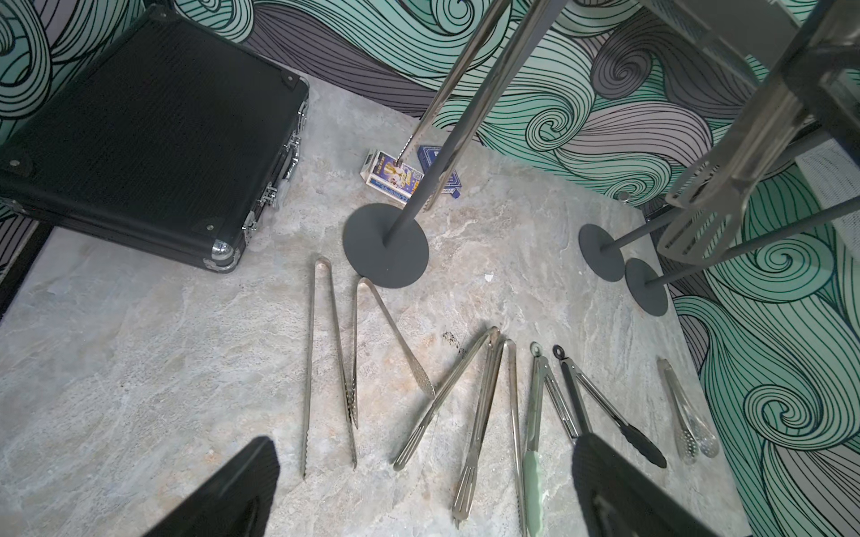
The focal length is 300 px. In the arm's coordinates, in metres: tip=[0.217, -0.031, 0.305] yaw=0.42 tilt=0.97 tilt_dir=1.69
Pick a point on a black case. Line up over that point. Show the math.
Black case: at (150, 161)
Where the gripper would land: (318, 430)
Error right in the image: about -0.220 m
Error up in the image: about 0.252 m
Image right, in the arm's axes = (cos(yaw), sin(yaw)) = (cos(0.42), sin(0.42)) = (0.913, 0.408)
Image up, in the arm's axes = (-sin(yaw), cos(yaw)) = (-0.408, 0.913)
Move = error right * image right + error up * image up = -0.220 * (0.913, 0.408) + 0.252 * (-0.408, 0.913) = (-0.304, 0.140) m
New position = tip + move = (0.217, -0.031) + (-0.304, 0.140) = (-0.087, 0.109) m
Length of the move = sqrt((-0.304)^2 + 0.140^2) = 0.335 m
Lined up before the move (within 0.02 m)? 0.335 >= 0.02, so no
